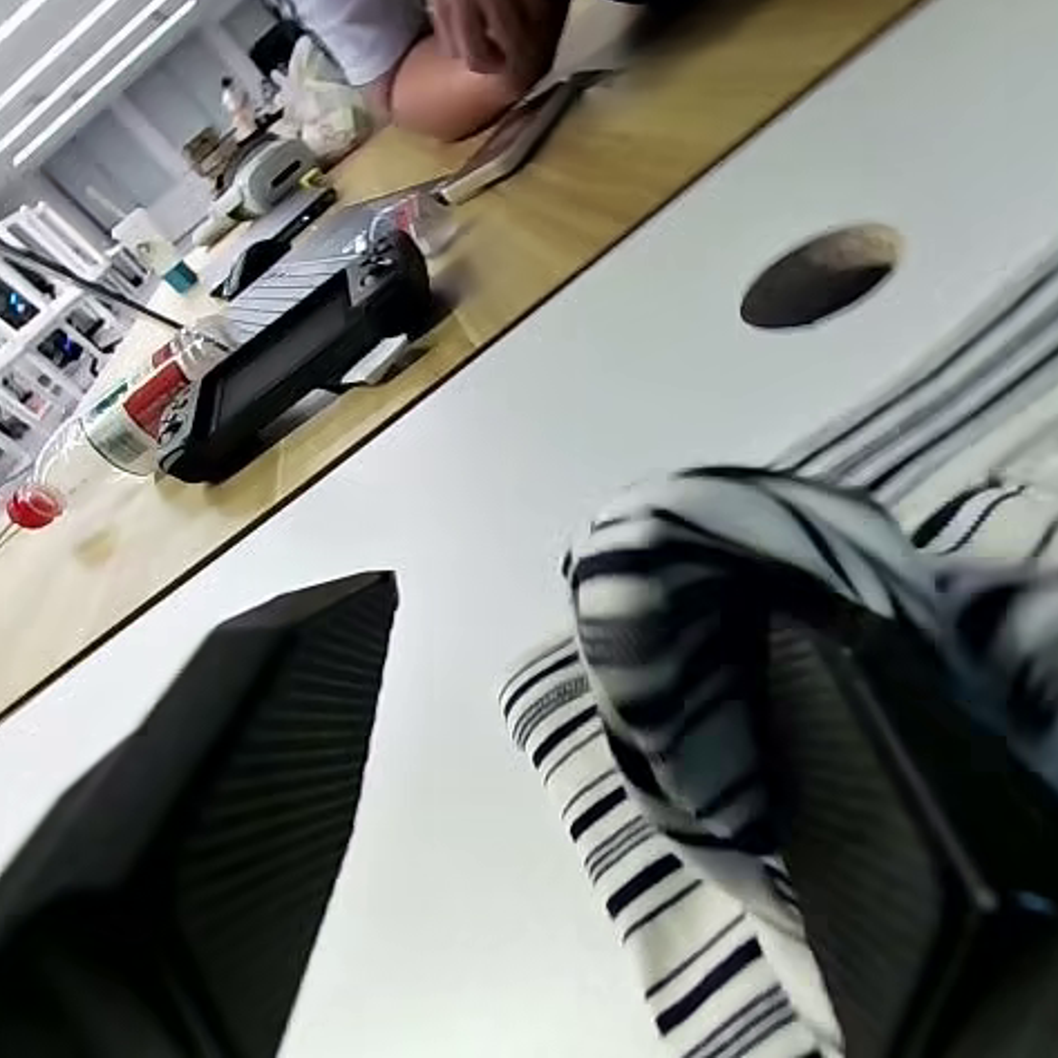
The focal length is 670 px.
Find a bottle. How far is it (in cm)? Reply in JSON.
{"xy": [108, 441], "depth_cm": 49.7}
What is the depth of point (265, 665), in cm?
6.6
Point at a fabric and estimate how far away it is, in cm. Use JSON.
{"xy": [365, 23], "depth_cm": 68.1}
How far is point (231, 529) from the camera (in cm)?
38.0
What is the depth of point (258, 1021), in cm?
6.4
